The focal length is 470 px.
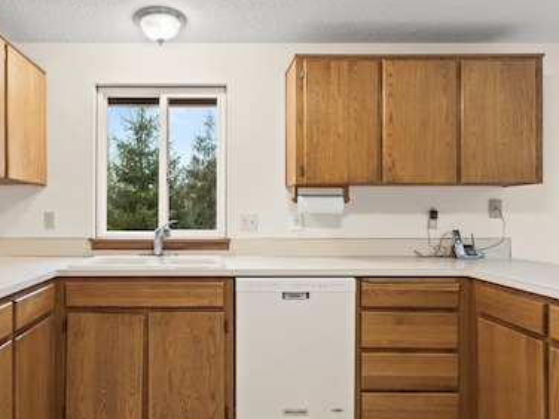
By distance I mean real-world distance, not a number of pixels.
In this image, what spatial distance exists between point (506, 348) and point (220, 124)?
2025 millimetres

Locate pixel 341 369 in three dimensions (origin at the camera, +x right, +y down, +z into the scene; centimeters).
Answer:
(30, 82, 245)

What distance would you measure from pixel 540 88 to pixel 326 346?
1.90 metres

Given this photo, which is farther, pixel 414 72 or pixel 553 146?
pixel 553 146

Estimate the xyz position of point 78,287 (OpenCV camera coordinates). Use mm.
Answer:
(-1021, 395, 2245)

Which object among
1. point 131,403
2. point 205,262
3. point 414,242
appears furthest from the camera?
point 414,242

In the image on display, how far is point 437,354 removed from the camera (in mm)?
2510

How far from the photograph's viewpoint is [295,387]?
7.94 feet

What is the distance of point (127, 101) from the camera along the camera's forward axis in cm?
310

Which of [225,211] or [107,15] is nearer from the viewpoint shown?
[107,15]

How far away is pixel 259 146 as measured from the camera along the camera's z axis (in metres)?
3.12

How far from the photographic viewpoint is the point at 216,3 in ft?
8.31

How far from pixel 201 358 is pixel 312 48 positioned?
2088mm

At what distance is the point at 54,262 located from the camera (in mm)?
2536

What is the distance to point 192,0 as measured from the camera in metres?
2.48

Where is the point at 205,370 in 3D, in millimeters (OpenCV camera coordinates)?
(-376, 817, 2326)

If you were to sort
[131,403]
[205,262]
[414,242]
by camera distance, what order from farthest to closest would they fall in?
[414,242]
[205,262]
[131,403]

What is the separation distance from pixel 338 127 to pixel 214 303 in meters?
1.23

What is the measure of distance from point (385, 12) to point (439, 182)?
3.27ft

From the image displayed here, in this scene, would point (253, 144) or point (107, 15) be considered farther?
point (253, 144)

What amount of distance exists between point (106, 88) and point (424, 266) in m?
2.23

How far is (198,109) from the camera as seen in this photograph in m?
3.16

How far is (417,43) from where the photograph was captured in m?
3.28
